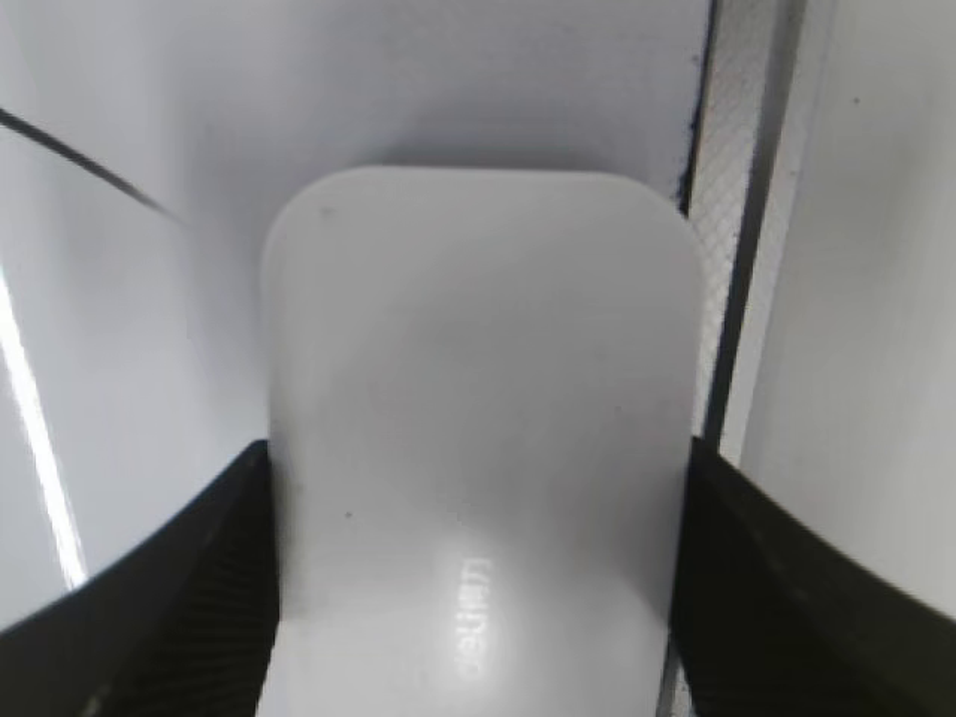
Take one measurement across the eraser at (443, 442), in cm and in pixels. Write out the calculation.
Real size ~ 5.9 cm
Endpoints: (271, 441), (689, 444)
Size in pixels = sqrt((689 - 271)**2 + (444 - 441)**2) = 418 px
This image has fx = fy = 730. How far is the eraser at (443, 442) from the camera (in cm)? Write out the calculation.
Depth = focal length * real size / size in pixels = 730 * 5.9 / 418 = 10.3 cm
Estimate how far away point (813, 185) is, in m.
0.139
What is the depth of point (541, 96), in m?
0.121
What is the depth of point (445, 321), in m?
0.099
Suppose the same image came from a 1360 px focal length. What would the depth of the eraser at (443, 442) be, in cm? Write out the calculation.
Depth = focal length * real size / size in pixels = 1360 * 5.9 / 418 = 19.2 cm
